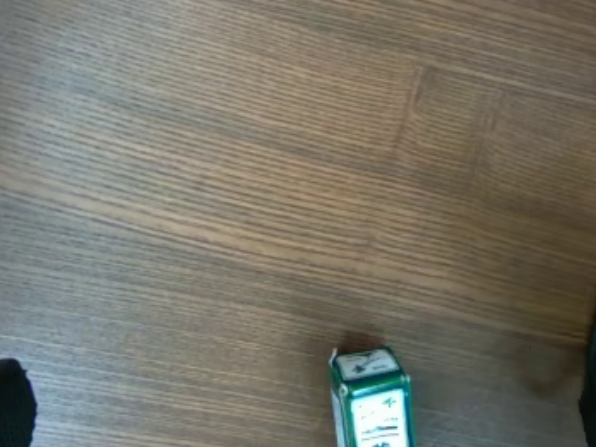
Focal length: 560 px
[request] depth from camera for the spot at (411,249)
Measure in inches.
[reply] It's 9.6 inches away.
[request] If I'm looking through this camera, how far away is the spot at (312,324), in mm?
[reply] Approximately 247 millimeters.
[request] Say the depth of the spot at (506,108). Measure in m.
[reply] Depth: 0.238 meters.
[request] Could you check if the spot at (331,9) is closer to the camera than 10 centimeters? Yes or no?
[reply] no
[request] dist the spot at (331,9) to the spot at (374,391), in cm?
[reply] Just about 15.6 centimeters.
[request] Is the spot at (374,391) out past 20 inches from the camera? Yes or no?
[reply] no
